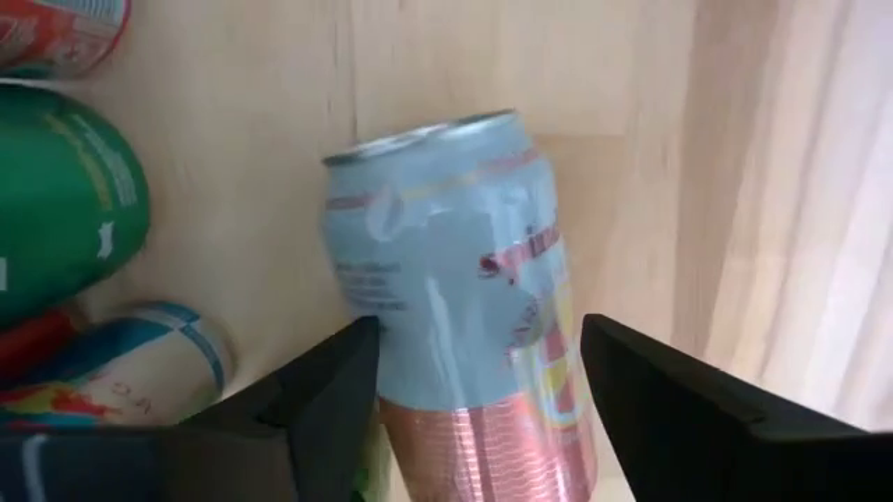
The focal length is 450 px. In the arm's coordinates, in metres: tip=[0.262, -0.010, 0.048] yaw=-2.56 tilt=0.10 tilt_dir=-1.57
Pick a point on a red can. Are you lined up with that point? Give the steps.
Red can: at (60, 34)
Spot straight below the gripper: (487, 331)
Error right in the image ≈ -0.117 m
Error up in the image ≈ 0.072 m
Image right, in the arm's axes = (cos(yaw), sin(yaw)) = (cos(-2.56), sin(-2.56)) = (-0.836, -0.549)
Image up, in the arm's axes = (-sin(yaw), cos(yaw)) = (0.549, -0.836)
Move = error right × image right + error up × image up = -0.117 × (-0.836, -0.549) + 0.072 × (0.549, -0.836) = (0.137, 0.004) m
Target = tip + move = (0.262, -0.010) + (0.137, 0.004) = (0.399, -0.006) m
Distance to move = √(0.137² + 0.004²) = 0.137 m
Lined up (within 0.02 m)? 0.137 ≥ 0.02, so no
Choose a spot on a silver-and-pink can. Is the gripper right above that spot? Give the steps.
Silver-and-pink can: at (444, 241)
Spot straight below the gripper: (487, 331)
Error right in the image ≈ -0.011 m
Error up in the image ≈ 0.023 m
Image right, in the arm's axes = (cos(yaw), sin(yaw)) = (cos(-2.56), sin(-2.56)) = (-0.836, -0.549)
Image up, in the arm's axes = (-sin(yaw), cos(yaw)) = (0.549, -0.836)
Move = error right × image right + error up × image up = -0.011 × (-0.836, -0.549) + 0.023 × (0.549, -0.836) = (0.022, -0.013) m
Target = tip + move = (0.262, -0.010) + (0.022, -0.013) = (0.284, -0.023) m
Distance to move = √(0.022² + (-0.013)²) = 0.026 m
Lined up (within 0.02 m)? 0.026 ≥ 0.02, so no
